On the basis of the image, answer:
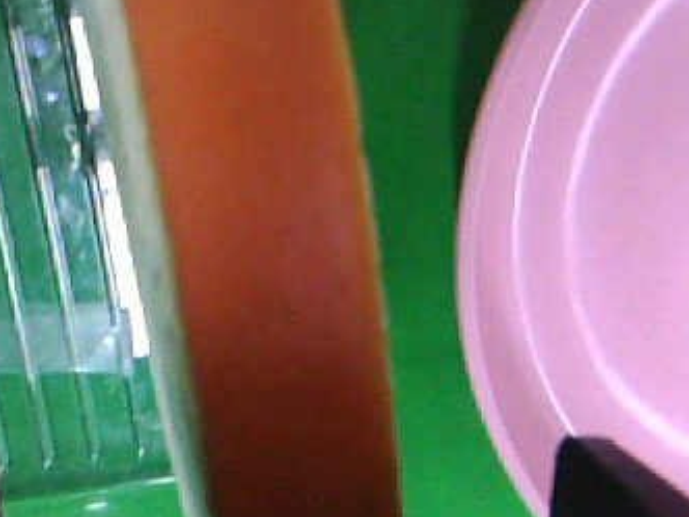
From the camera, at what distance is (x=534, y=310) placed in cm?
21.6

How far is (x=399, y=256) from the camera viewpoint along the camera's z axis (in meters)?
0.228

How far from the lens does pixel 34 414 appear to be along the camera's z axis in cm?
23.3

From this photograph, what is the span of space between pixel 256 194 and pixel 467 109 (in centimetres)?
14.1

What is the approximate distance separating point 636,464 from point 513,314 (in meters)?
0.100

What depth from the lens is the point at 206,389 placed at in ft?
0.284

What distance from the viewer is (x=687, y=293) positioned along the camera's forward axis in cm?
22.3

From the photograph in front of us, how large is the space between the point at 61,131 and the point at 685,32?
12.8cm

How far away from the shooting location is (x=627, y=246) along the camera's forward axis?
220mm

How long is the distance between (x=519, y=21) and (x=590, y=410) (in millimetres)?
88

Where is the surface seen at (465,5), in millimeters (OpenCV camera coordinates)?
(25, -52, 212)

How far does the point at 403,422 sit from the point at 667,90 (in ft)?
0.304

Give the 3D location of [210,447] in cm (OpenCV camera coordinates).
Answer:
(-1.2, 1.6, 8.8)

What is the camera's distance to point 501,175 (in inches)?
7.92

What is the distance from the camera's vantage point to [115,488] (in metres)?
0.240

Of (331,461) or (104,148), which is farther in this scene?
(104,148)

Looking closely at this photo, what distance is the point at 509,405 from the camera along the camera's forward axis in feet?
0.692

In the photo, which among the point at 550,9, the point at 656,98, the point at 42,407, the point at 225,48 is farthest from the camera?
the point at 42,407

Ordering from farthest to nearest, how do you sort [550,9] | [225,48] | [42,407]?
[42,407]
[550,9]
[225,48]

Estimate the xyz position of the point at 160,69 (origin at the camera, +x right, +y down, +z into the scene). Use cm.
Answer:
(-1.5, -1.6, 8.3)

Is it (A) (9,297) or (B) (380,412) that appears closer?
(B) (380,412)

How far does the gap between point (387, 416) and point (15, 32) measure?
0.486 ft
